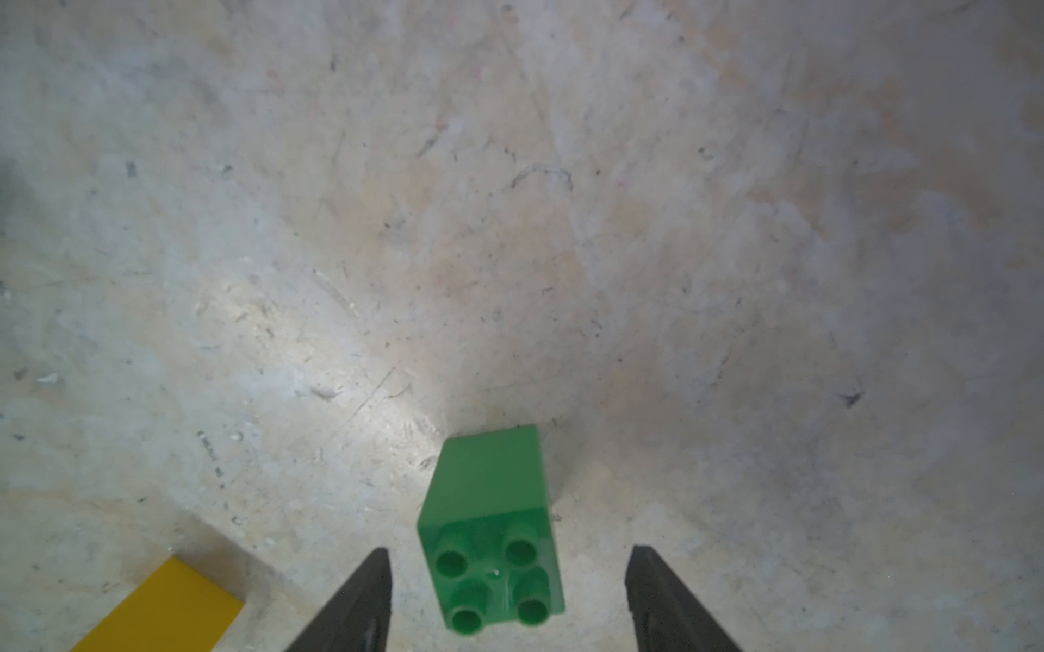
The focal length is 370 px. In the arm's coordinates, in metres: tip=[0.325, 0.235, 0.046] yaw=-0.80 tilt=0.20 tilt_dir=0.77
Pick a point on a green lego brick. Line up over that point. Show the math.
Green lego brick: pixel (491, 526)
Where the gripper would land: (518, 554)
Offset right in the image: about -0.007 m
Offset up in the image: about 0.015 m
Image right, in the arm's axes = (cos(yaw), sin(yaw)) = (cos(-0.80), sin(-0.80)) = (0.697, -0.717)
Image up, in the arm's axes = (-sin(yaw), cos(yaw)) = (0.717, 0.697)
Move = offset right * image right + offset up * image up = -0.007 * (0.697, -0.717) + 0.015 * (0.717, 0.697) = (0.006, 0.015) m
New position = tip + move = (0.325, 0.235) + (0.006, 0.015) = (0.331, 0.250) m
Length of the move = sqrt(0.006^2 + 0.015^2) = 0.016 m
Already lined up (within 0.02 m)? 0.016 < 0.02, so yes
